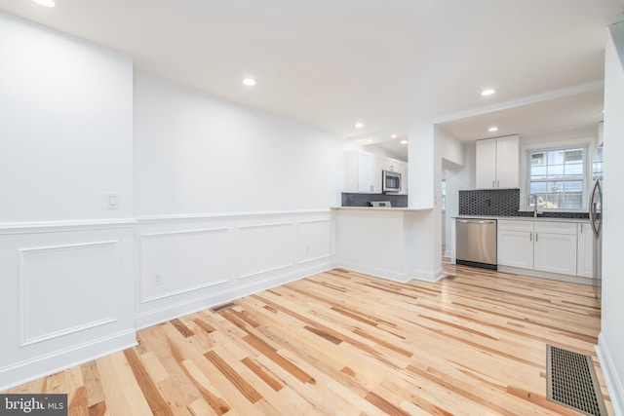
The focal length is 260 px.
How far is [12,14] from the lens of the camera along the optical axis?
1.69 m

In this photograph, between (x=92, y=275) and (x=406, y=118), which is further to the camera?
(x=406, y=118)

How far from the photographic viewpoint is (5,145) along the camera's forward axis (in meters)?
1.67

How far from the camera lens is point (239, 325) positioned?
2.44 meters

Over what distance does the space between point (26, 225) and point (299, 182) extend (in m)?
2.87

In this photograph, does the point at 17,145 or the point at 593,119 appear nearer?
the point at 17,145

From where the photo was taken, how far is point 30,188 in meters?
1.75

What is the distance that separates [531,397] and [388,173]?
3999 millimetres

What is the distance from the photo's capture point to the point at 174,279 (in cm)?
264

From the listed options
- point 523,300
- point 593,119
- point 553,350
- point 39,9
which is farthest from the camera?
point 593,119

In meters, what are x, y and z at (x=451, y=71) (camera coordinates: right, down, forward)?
(1.28, -1.25, 2.42)

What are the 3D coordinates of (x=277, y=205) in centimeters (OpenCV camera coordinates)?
(-48, -4, 366)

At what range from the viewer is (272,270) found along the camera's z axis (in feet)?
11.7

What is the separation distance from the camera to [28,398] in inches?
61.2

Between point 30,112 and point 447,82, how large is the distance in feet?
11.1

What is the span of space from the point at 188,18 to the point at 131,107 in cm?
90

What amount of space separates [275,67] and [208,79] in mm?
721

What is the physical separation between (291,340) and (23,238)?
6.50 feet

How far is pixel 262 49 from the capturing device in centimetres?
208

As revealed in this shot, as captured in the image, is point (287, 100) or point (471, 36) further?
point (287, 100)

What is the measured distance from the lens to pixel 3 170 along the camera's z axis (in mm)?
1659

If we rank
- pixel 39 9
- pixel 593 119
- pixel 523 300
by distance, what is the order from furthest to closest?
pixel 593 119 → pixel 523 300 → pixel 39 9

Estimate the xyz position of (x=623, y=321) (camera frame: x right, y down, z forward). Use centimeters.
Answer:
(172, 63, 146)
